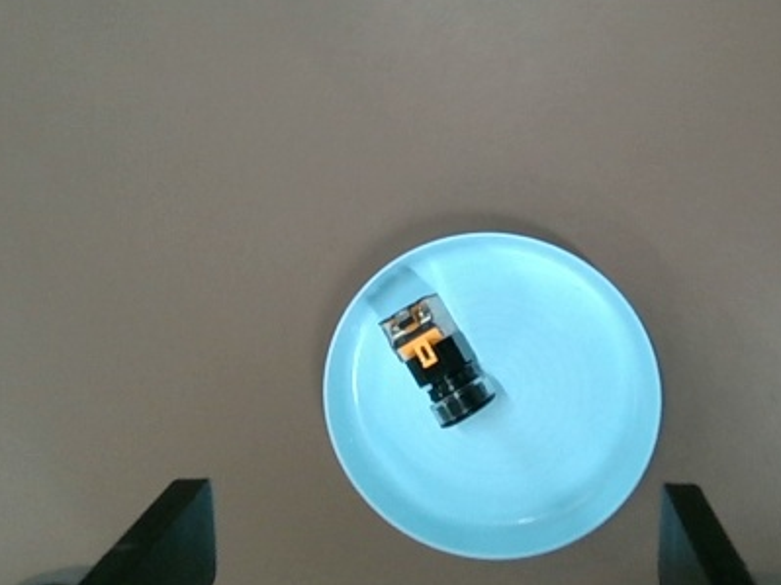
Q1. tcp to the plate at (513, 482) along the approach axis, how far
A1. 0.264 m from the fingertips.

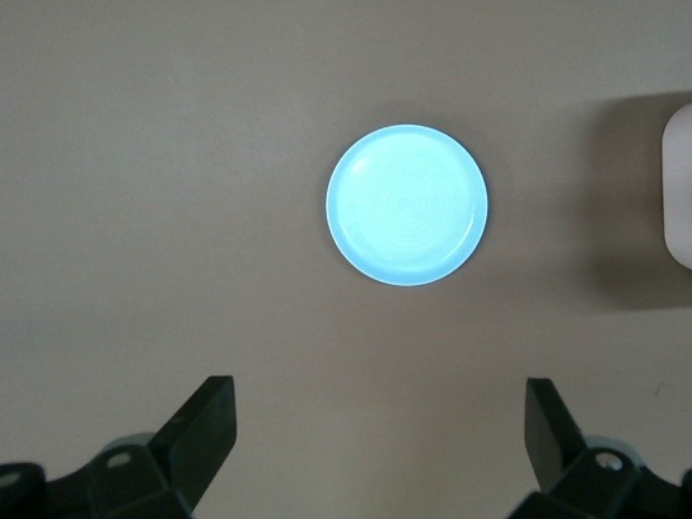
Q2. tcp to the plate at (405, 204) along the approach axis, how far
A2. 0.426 m from the fingertips.

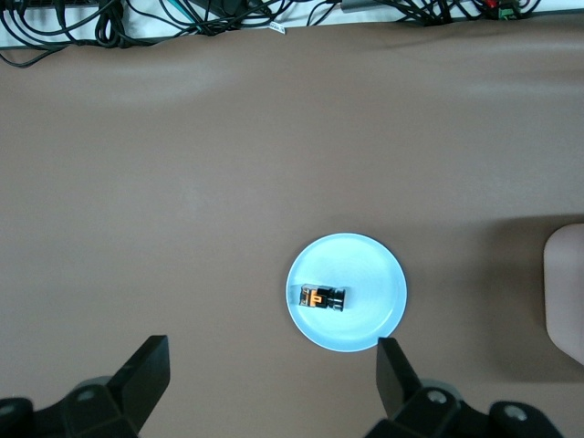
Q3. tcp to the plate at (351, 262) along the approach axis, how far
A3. 0.398 m from the fingertips.

